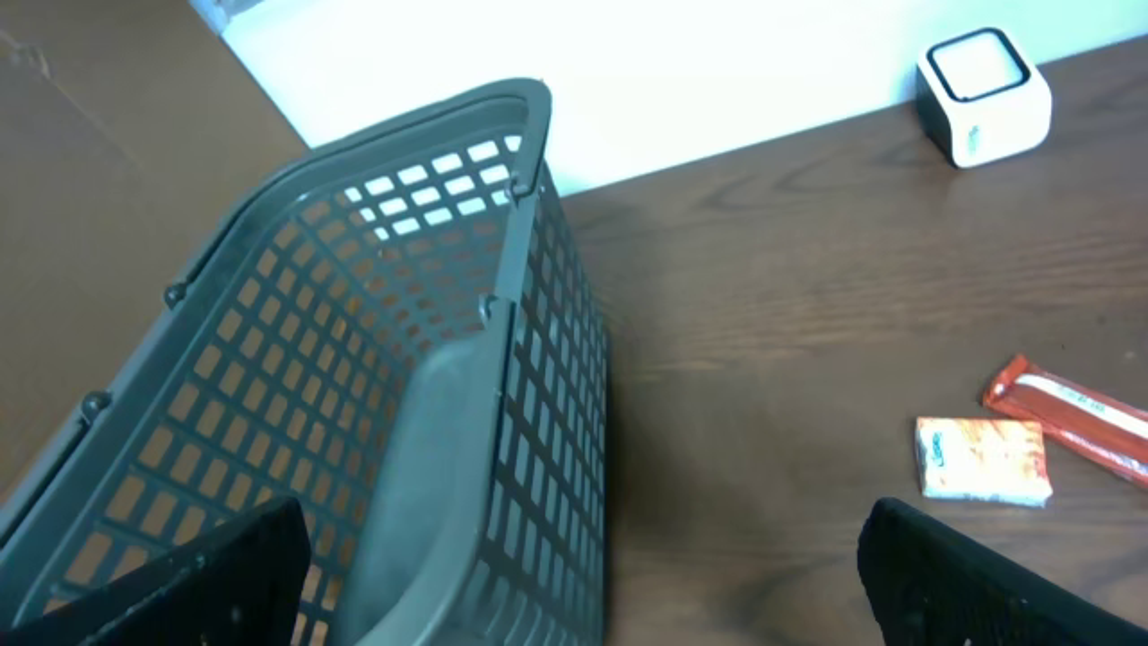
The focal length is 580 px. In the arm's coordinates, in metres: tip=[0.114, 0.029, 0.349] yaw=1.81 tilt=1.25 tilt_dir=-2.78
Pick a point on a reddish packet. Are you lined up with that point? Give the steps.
Reddish packet: pixel (1095, 424)
Where the gripper would land if lowered straight down: below the picture
Gap right in the picture: about 0.242 m
Gap up in the picture: about 0.176 m
Picture right, in the arm's axes = (cos(yaw), sin(yaw)) = (cos(1.81), sin(1.81)) = (-0.237, 0.972)
Picture up, in the arm's axes = (-sin(yaw), cos(yaw)) = (-0.972, -0.237)
Move = gap right * picture right + gap up * picture up = 0.242 * (-0.237, 0.972) + 0.176 * (-0.972, -0.237) = (-0.228, 0.194) m
Target = tip + move = (0.114, 0.029) + (-0.228, 0.194) = (-0.114, 0.223) m
Distance to move = sqrt((-0.228)^2 + 0.194^2) = 0.299 m
Lined up (within 0.02 m)? 0.299 >= 0.02, so no
